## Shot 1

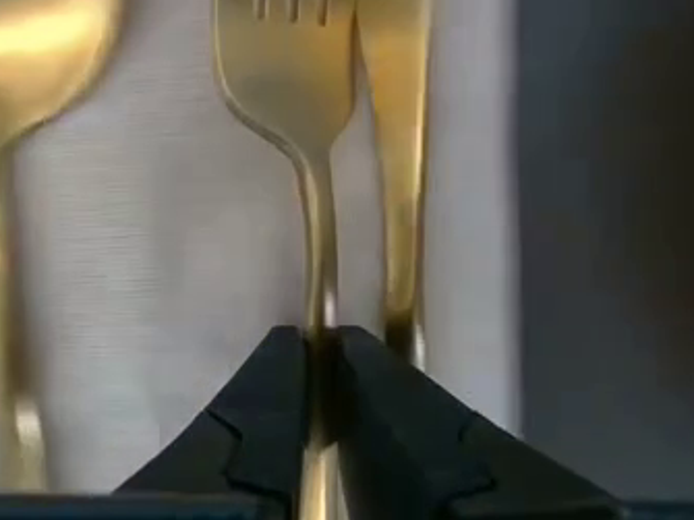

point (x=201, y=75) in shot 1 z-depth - 11 cm.
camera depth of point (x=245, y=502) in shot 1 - 4 cm.
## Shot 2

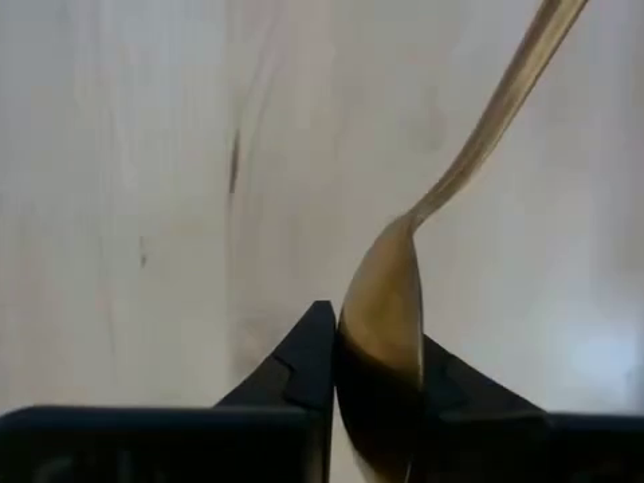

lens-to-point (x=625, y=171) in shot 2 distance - 23 cm.
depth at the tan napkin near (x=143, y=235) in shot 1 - 11 cm.
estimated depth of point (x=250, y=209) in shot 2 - 18 cm.
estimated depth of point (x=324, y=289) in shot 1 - 12 cm.
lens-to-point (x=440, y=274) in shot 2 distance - 21 cm.
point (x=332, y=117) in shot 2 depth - 18 cm.
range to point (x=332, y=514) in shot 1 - 11 cm.
